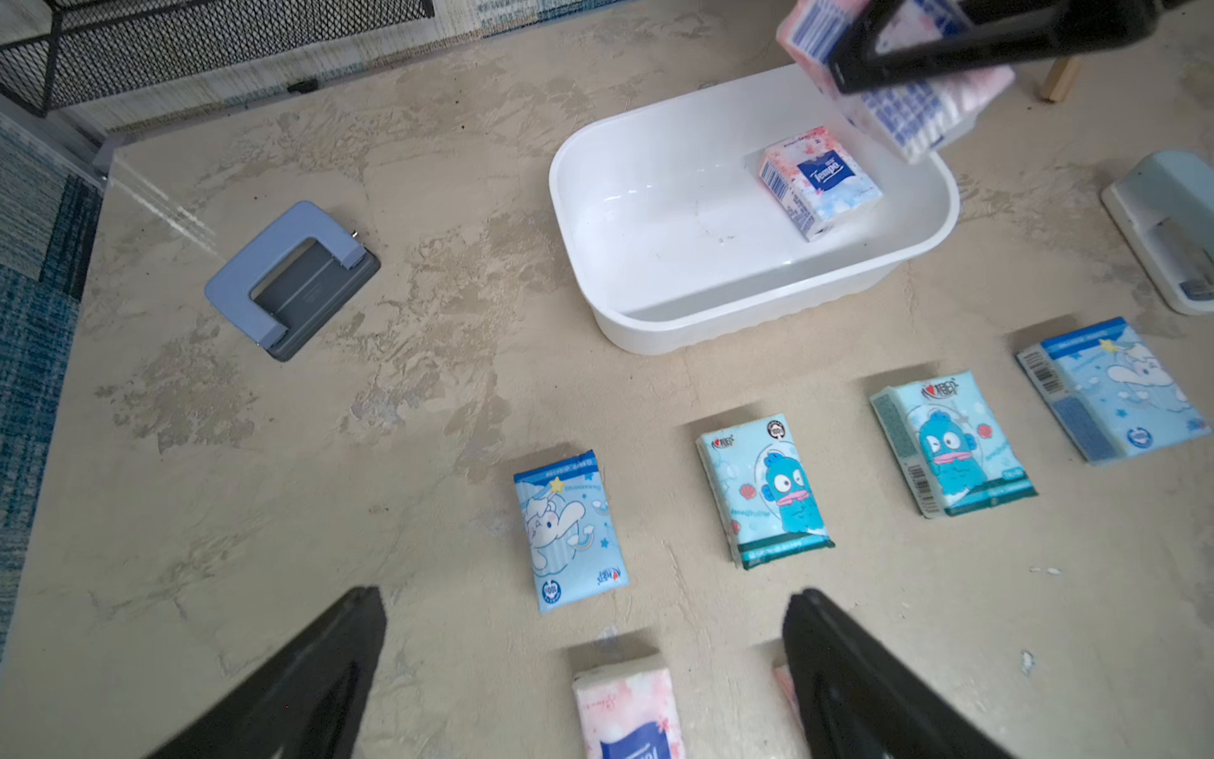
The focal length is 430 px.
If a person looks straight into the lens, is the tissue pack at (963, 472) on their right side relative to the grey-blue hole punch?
No

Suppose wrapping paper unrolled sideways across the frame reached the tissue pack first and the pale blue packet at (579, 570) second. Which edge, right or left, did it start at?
Right

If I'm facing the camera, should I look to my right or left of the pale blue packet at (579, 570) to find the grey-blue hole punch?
Right

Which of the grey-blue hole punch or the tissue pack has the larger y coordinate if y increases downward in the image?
The tissue pack

